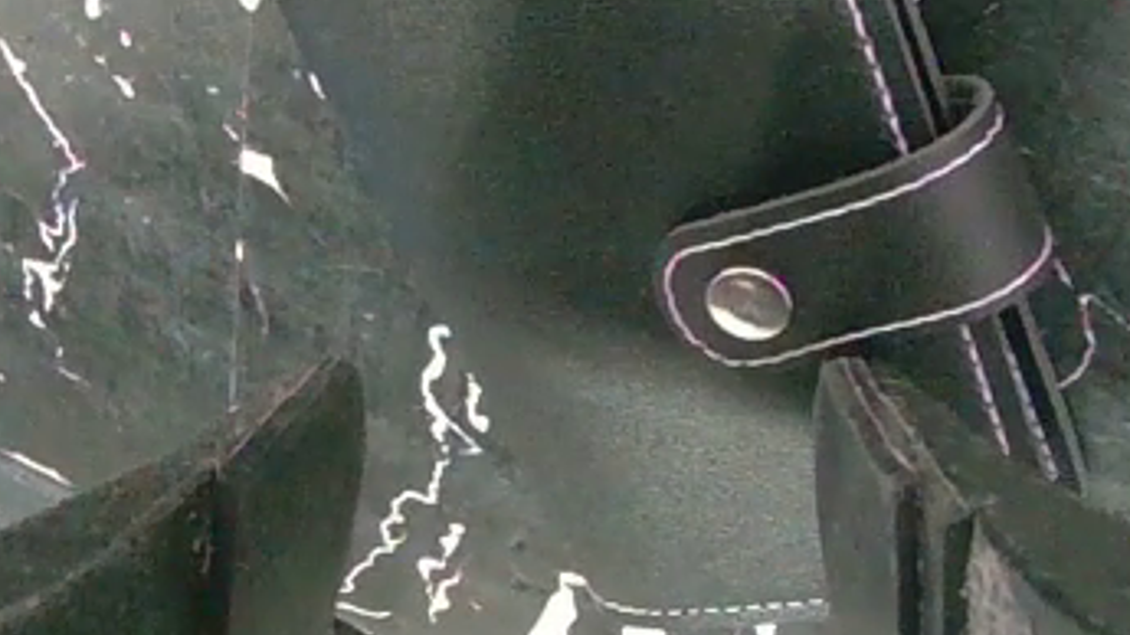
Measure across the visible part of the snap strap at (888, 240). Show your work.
Real span: about 4.2 cm
Edges: (695, 346), (1023, 168)
Span in the image = sqrt((1023 - 695)^2 + (346 - 168)^2) = 373 px
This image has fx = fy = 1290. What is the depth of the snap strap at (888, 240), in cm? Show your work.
Depth = focal length * real span / span in the image = 1290 * 4.2 / 373 = 14.5 cm
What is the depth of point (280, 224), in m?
0.201
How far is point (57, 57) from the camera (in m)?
0.201
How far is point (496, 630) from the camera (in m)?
0.233
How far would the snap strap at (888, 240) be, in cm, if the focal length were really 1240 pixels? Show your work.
Depth = focal length * real span / span in the image = 1240 * 4.2 / 373 = 14.0 cm
